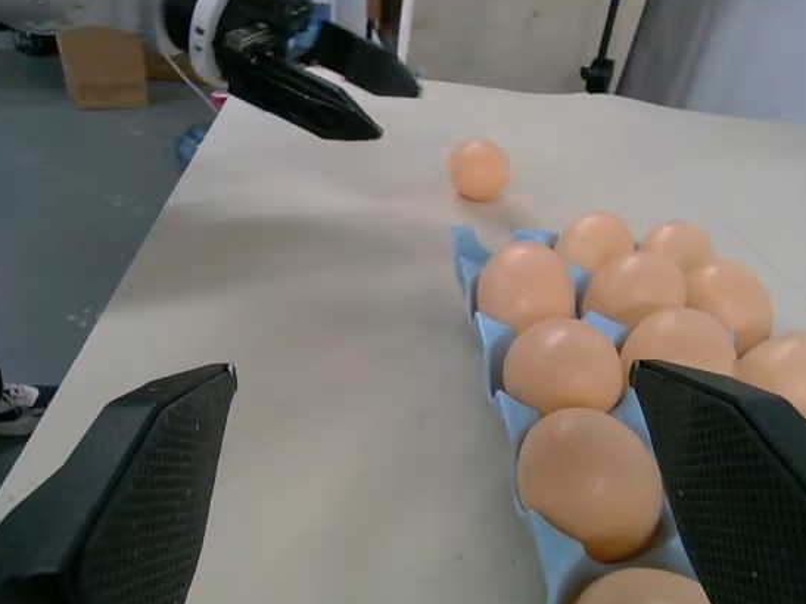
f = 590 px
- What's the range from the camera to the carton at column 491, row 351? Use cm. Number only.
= 22.8
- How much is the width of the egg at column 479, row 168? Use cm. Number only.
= 4.3
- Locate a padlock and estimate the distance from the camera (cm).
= not found
